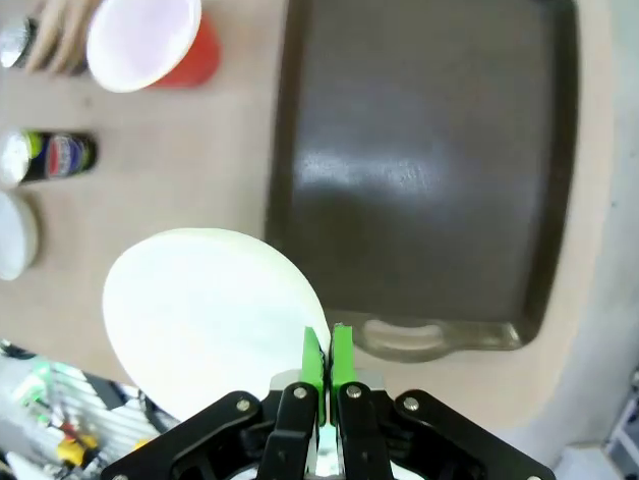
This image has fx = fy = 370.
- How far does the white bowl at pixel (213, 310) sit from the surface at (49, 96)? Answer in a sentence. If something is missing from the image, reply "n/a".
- The distance is about 39.7 centimeters.
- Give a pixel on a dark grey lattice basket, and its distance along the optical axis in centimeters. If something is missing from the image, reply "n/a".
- n/a
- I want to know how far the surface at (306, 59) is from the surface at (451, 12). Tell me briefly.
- approx 14.6 centimeters
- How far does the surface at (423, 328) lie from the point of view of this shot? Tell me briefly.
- 35.8 centimeters or so.
